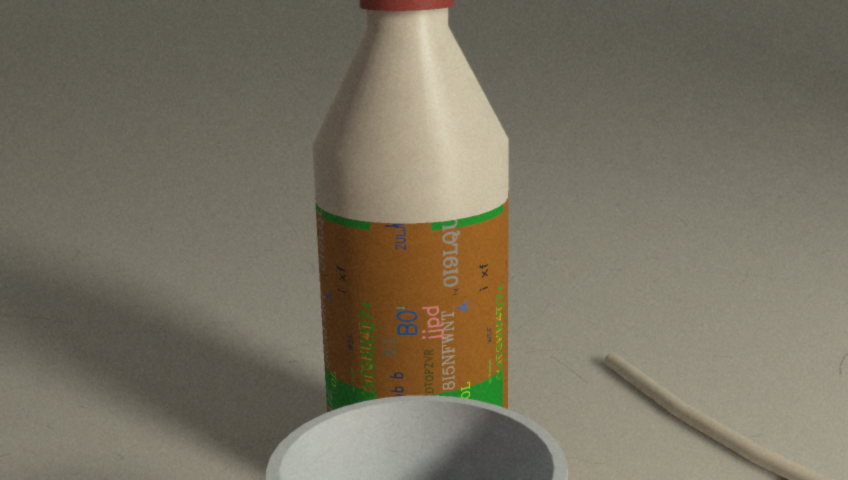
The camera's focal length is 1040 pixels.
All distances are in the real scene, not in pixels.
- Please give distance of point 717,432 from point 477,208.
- 15.4 cm
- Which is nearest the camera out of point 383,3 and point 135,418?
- point 383,3
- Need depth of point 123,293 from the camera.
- 58.3 cm
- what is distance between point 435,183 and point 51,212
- 50.6 cm
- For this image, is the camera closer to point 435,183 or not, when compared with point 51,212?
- yes
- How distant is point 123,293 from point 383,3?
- 32.6 cm
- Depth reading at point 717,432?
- 40.6 cm
